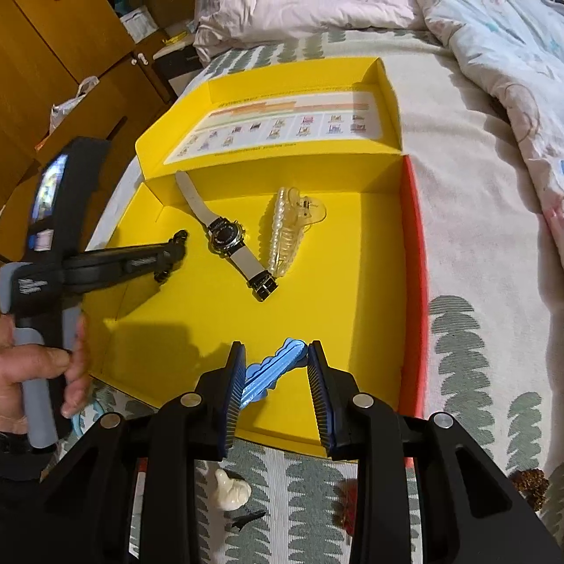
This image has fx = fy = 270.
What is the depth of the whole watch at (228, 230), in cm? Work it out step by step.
Actual size ≈ 3.8 cm
Endpoints: (210, 242), (240, 224)
Apparent size = √((240 − 210)² + (242 − 224)²) = 35 px
Distance from the camera = focal length × actual size ÷ apparent size = 270 × 3.8 ÷ 35 = 29.3 cm
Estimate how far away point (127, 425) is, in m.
0.062
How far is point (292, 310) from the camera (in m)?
0.232
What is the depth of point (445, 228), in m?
0.228
